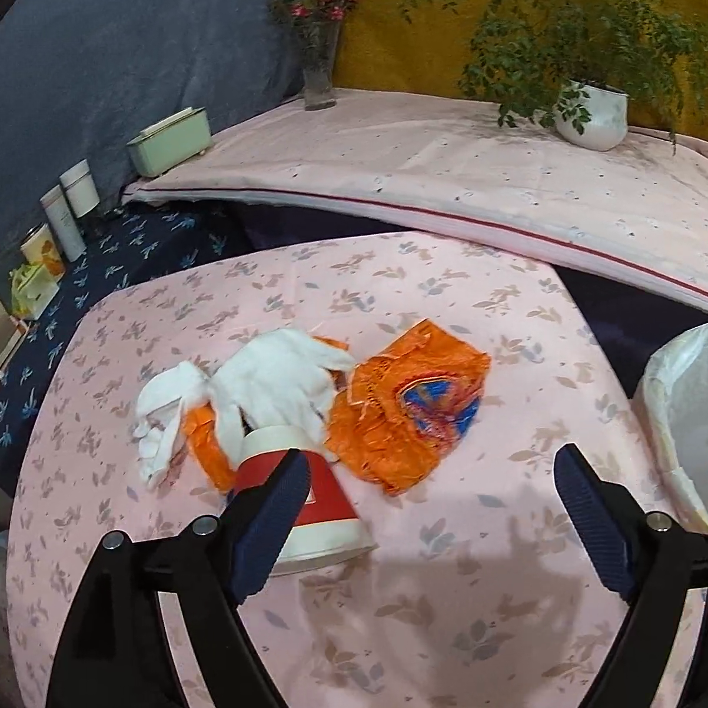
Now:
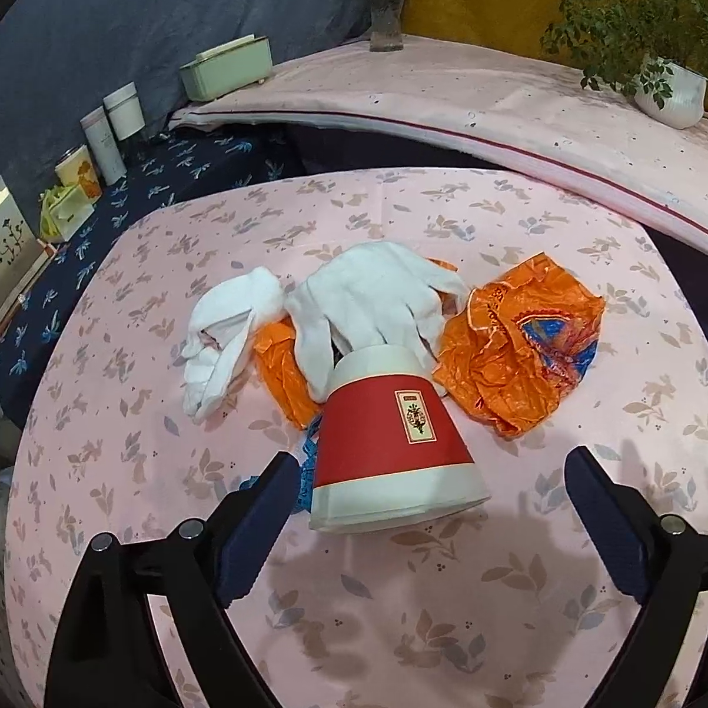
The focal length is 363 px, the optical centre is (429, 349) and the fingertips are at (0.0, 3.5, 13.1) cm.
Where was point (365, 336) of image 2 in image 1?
[267, 415]
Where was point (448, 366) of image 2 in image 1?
[336, 436]
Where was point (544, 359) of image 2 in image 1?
[418, 423]
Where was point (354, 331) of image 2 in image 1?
[258, 411]
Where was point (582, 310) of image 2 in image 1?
[467, 368]
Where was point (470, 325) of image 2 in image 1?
[349, 400]
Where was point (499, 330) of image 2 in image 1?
[373, 403]
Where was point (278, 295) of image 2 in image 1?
[198, 384]
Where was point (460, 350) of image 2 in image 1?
[345, 421]
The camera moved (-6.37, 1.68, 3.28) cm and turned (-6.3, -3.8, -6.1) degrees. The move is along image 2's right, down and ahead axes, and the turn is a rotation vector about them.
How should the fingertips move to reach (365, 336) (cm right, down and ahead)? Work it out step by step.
In image 1: (267, 415)
Lens distortion: too large to triangulate
Depth by eye ~ 21.5 cm
Right of the camera = (x - centre x) * depth / focal length = (365 - 429) * 21.5 / 363 = -3.8 cm
Down from the camera = (y - centre y) * depth / focal length = (336 - 349) * 21.5 / 363 = -0.8 cm
Offset = (right, down, depth) - fingertips = (-3.8, -0.8, 21.5) - (0.0, 3.5, 13.1) = (-3.8, -4.3, 8.4) cm
Would the fingertips close on that exact spot? no
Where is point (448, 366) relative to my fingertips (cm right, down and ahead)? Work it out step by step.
In image 1: (336, 436)
Lens distortion: small
Without the rotation = (336, 436) rotated by (6.3, 3.8, 6.1) degrees = (356, 385)
Disparity in x = 356 - 448 = -92 px
Pixels from centre = 356 - 429 = -73 px
Depth = (focal length * move right - pixels from centre * move ahead) / disparity = (363 * (-6.37) - (-73) * 3.28) / (-92) = (-2312.31 - (-239.44)) / (-92) = -2072.87 / (-92) = 22.5 cm
Right of the camera = (x - centre x) * depth / focal length = (448 - 429) * 22.5 / 363 = 1.2 cm
Down from the camera = (y - centre y) * depth / focal length = (366 - 349) * 22.5 / 363 = 1.1 cm
Offset = (right, down, depth) - fingertips = (1.2, 1.1, 22.5) - (0.0, 3.5, 13.1) = (1.2, -2.4, 9.4) cm
Would the fingertips close on that exact spot? no
